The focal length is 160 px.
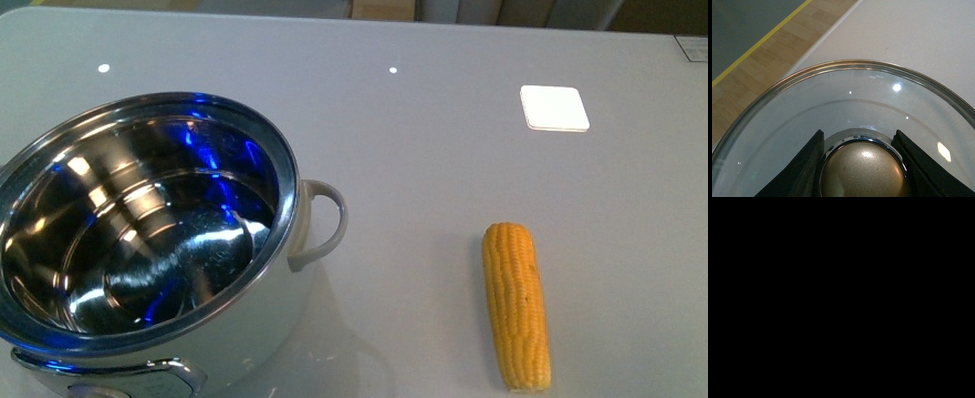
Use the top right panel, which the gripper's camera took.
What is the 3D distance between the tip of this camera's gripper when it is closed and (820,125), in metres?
0.085

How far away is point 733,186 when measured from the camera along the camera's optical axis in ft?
0.455

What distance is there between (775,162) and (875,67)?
5.65 inches

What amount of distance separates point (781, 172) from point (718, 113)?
1.273m

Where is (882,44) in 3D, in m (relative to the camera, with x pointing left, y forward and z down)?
(-0.058, 0.239, -0.082)

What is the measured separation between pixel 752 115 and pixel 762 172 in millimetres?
58

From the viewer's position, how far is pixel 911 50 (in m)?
0.229

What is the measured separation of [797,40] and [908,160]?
1411 millimetres

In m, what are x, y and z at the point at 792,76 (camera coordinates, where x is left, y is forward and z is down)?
(0.053, 0.170, -0.026)

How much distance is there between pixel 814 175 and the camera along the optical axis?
74 mm

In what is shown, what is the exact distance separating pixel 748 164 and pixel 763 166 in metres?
0.015

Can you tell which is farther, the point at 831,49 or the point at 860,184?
the point at 831,49

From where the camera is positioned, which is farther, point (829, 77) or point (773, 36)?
point (773, 36)

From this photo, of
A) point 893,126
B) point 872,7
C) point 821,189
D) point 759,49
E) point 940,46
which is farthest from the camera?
point 759,49

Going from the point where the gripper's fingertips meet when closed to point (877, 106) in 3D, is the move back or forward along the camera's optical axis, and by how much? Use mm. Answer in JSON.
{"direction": "forward", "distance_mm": 73}

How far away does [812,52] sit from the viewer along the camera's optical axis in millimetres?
246

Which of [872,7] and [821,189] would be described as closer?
[821,189]

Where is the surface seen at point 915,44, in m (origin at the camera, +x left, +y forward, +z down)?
(-0.103, 0.233, -0.080)

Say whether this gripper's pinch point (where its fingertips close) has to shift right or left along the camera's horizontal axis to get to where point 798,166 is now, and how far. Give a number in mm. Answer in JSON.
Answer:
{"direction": "left", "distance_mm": 28}

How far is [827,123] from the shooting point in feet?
0.587

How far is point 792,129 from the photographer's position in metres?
0.176

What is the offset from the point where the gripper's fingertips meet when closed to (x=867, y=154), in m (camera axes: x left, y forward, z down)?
(-0.003, -0.022, 0.005)

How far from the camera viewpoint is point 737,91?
3.726 feet

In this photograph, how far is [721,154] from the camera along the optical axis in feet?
0.439

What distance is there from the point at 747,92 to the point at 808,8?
0.965m

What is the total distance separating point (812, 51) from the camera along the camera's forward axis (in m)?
0.247

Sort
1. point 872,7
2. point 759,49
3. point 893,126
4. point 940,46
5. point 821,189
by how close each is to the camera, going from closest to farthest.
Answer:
point 821,189, point 893,126, point 940,46, point 872,7, point 759,49
